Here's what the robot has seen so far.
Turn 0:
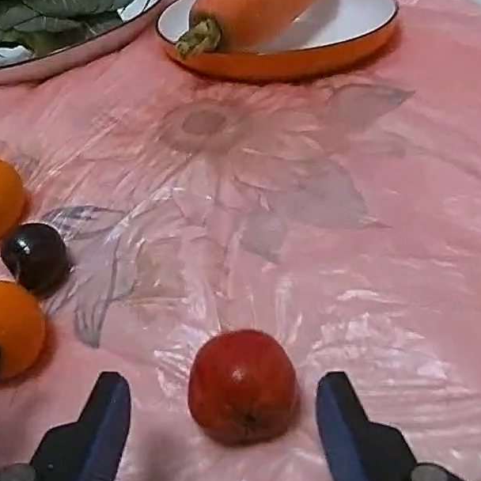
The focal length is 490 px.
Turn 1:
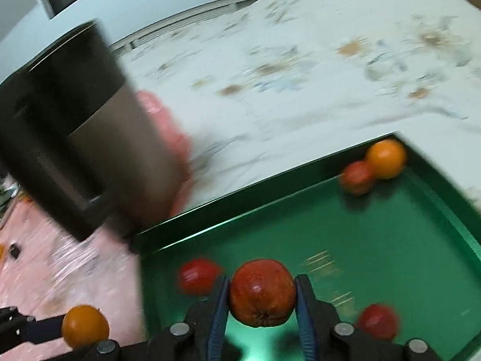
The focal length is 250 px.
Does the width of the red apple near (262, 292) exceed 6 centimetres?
no

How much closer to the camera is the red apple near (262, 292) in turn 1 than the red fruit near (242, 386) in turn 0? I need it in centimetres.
2.9

